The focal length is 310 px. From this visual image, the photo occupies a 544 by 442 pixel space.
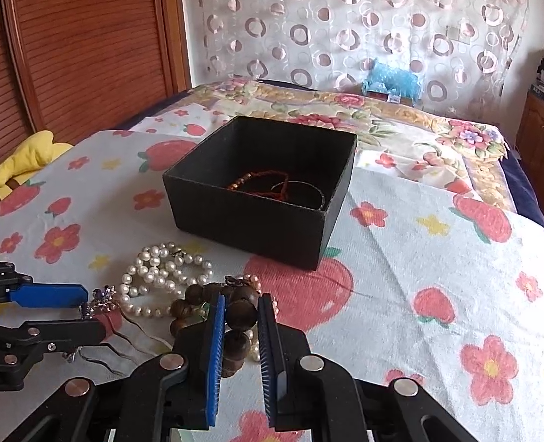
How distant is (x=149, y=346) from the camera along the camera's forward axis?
0.174 m

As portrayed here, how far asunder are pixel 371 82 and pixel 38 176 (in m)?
1.925

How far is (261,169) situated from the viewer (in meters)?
0.322

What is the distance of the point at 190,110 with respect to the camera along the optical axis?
1.092 meters

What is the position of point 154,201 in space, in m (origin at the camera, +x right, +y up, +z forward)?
(-0.118, 0.021, 0.293)

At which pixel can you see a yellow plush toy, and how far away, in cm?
[15,176], 50.2 cm

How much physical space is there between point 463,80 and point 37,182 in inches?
84.40

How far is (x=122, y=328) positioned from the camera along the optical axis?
0.182 meters

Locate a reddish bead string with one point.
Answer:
[258,186]

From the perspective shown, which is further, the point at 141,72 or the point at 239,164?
the point at 141,72

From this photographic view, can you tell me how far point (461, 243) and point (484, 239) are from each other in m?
0.034

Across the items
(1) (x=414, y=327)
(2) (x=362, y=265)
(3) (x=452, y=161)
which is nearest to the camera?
(1) (x=414, y=327)

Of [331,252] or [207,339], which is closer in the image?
[207,339]

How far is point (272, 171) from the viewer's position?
0.306 metres

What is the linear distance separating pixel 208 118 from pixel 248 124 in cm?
84.3

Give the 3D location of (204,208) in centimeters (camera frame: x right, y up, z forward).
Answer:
(-5.0, 1.0, 22.5)

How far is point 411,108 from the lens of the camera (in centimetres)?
118.6

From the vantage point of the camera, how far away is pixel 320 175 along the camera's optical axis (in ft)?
0.962

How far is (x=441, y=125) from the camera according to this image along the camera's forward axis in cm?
112.0

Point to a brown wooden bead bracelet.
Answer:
[238, 315]
